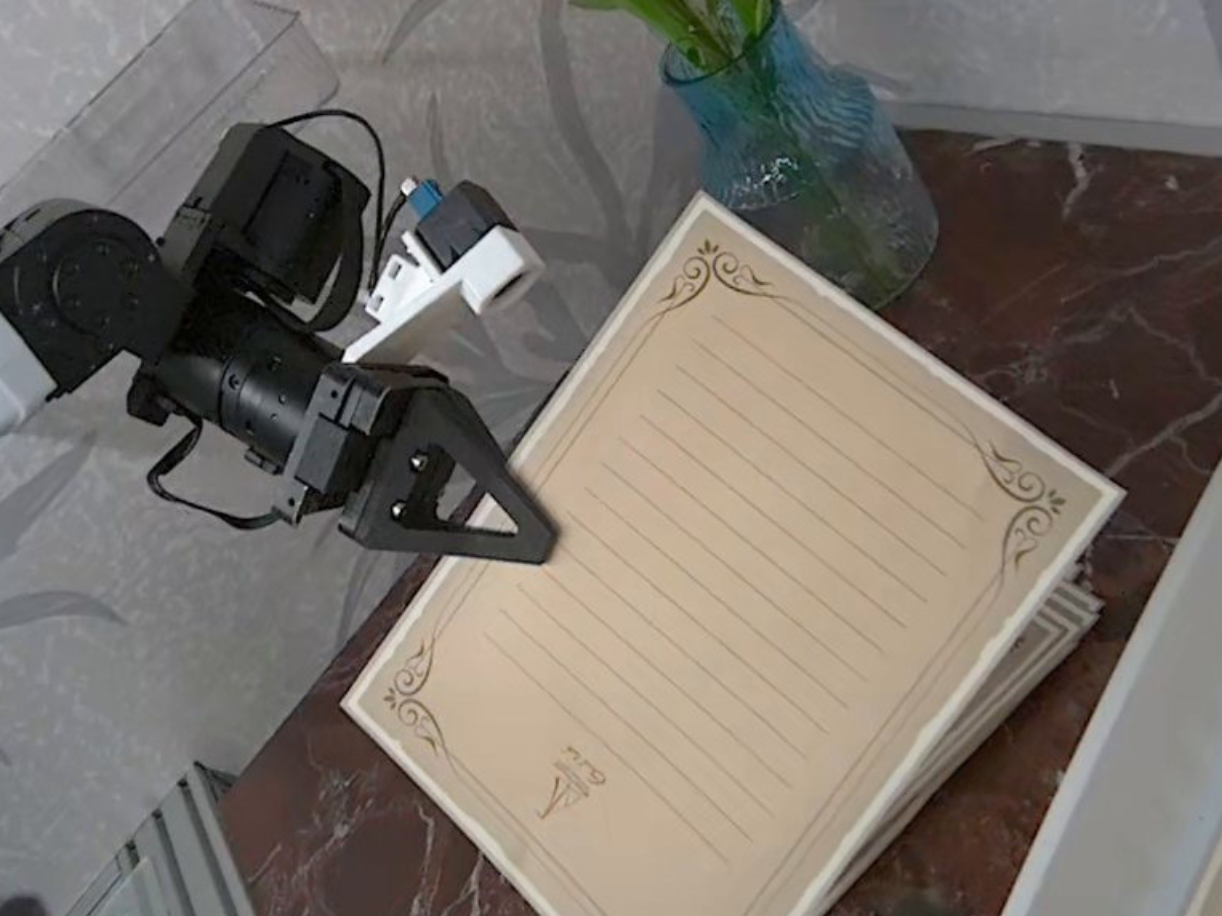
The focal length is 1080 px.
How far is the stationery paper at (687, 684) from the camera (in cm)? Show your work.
Real span: about 29.1 cm
Opposite edges: (529, 899), (930, 357)
Apparent span = sqrt((930 - 529)^2 + (899 - 357)^2) = 674 px
Distance = focal length * real span / apparent span = 1080 * 29.1 / 674 = 46.6 cm
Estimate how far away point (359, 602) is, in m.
0.914
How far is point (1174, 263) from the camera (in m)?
0.596
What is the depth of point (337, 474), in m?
0.434
